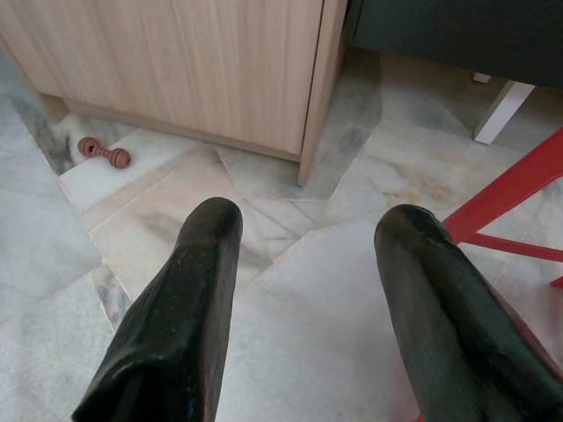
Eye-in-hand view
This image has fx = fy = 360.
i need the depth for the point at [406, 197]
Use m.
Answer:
0.755 m
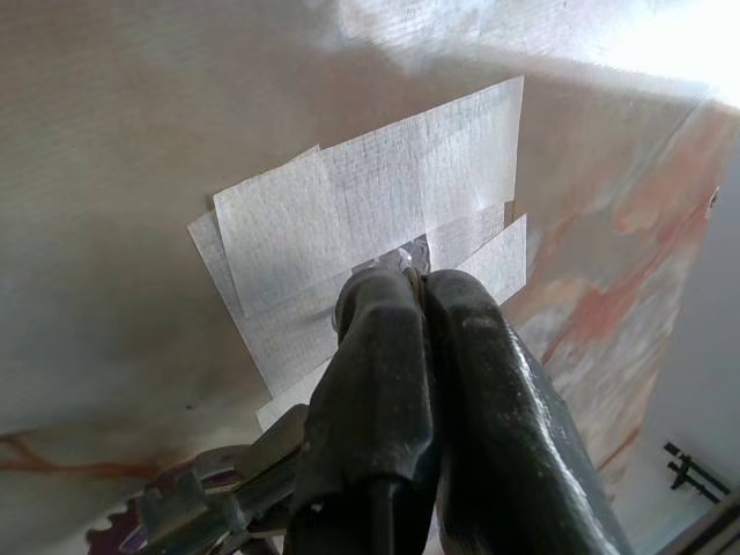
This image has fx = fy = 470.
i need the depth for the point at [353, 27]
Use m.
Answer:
0.101 m
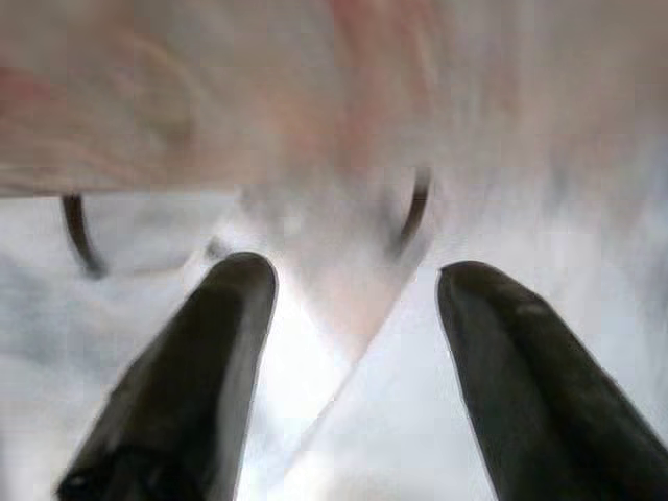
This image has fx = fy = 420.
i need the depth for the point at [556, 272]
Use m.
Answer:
0.783 m
